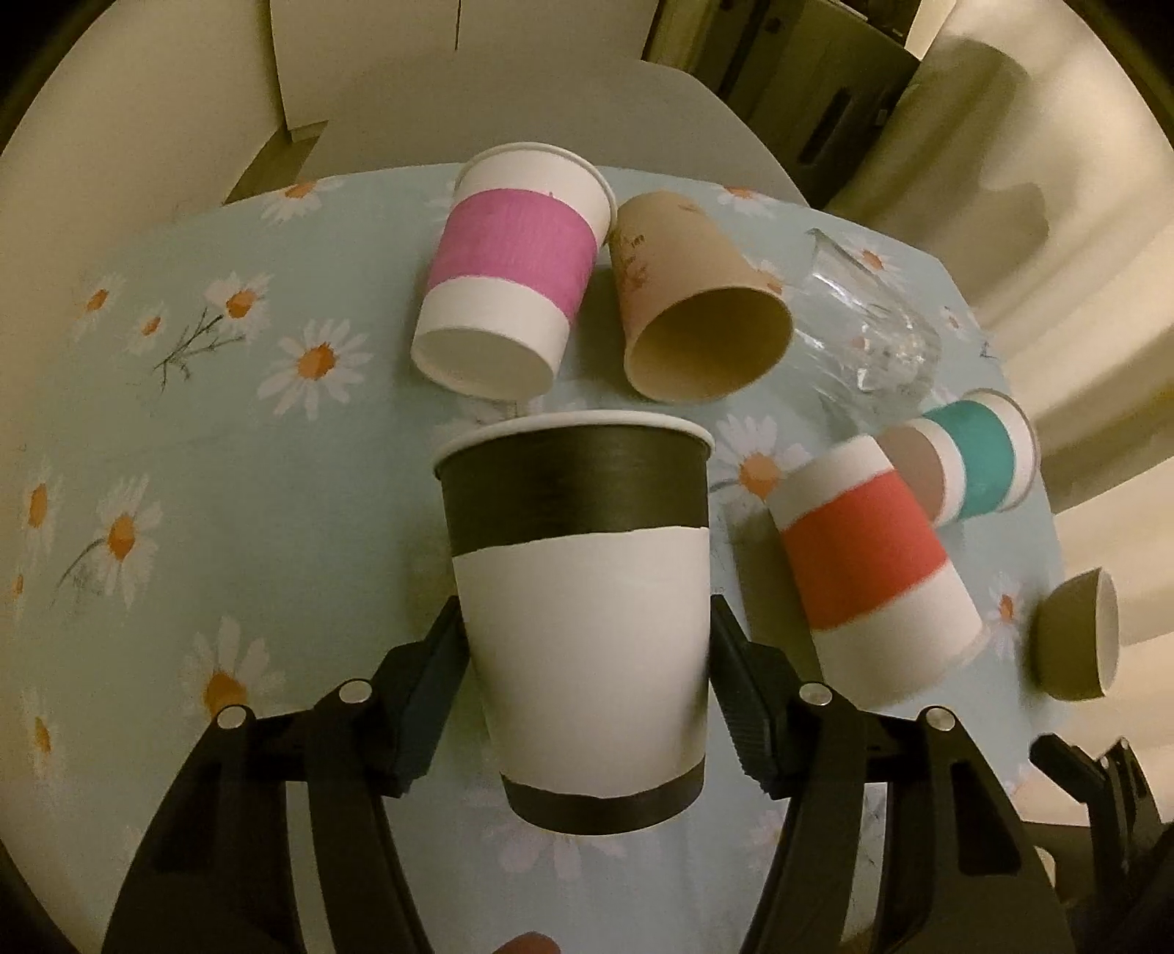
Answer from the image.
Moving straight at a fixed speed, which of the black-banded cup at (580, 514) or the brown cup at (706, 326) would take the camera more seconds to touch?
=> the brown cup
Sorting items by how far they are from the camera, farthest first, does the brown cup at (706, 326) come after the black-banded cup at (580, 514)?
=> no
